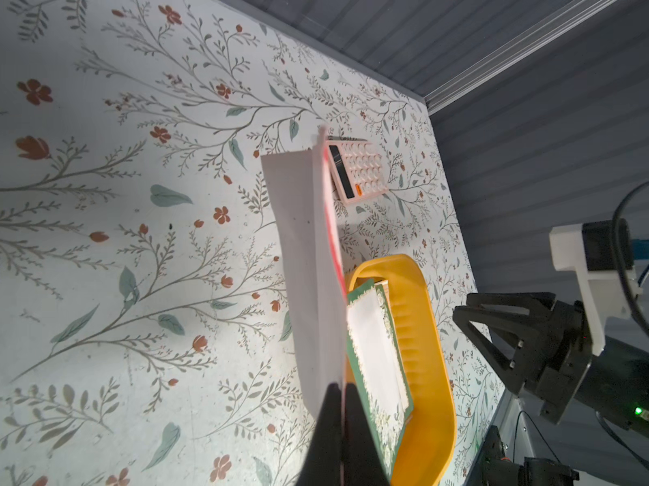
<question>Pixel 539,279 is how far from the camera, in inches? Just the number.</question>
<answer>24.9</answer>
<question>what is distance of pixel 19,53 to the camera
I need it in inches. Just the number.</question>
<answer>7.8</answer>
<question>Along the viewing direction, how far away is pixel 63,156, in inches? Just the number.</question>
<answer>7.9</answer>
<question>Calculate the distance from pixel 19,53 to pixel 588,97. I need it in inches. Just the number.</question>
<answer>33.2</answer>
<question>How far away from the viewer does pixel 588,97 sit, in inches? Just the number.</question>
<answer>21.0</answer>
